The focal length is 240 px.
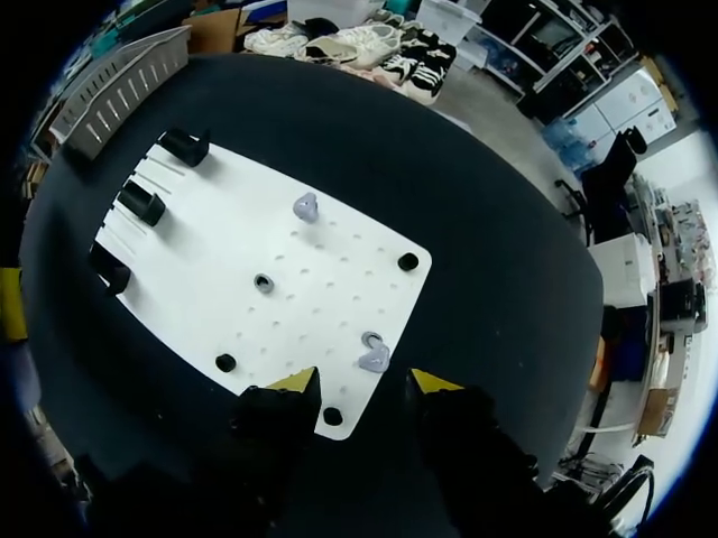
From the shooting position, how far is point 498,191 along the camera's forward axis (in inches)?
8.77

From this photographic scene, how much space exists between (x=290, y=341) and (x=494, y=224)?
21.6 centimetres

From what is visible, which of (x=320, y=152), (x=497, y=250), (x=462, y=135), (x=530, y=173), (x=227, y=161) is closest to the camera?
(x=227, y=161)

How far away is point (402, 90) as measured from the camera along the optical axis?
42.9 centimetres

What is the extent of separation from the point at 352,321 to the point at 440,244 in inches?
3.88

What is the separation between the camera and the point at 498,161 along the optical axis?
23.4 centimetres

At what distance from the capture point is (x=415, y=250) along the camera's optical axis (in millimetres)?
177

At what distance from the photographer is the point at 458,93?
1388 mm

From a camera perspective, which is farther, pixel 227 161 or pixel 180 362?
pixel 227 161

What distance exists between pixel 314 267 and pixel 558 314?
11.29 inches

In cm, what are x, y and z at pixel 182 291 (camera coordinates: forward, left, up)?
(13.4, 13.1, -0.8)

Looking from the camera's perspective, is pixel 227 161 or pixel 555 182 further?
pixel 555 182

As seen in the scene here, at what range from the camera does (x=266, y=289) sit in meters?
0.144

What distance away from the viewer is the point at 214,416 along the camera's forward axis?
0.434 ft

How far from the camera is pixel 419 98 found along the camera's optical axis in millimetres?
506

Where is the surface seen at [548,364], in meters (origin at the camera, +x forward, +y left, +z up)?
(0.206, -0.219, -0.099)

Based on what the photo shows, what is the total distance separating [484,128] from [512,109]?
2.853ft

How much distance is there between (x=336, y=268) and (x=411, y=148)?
5.71 inches

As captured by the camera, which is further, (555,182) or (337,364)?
(555,182)

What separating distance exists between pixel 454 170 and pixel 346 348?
0.199m

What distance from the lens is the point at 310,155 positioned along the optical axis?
0.180 meters

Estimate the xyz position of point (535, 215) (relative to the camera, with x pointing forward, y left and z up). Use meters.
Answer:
(0.234, -0.218, 0.084)

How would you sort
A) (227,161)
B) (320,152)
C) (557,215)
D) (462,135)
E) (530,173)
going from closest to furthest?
(227,161) → (320,152) → (462,135) → (557,215) → (530,173)
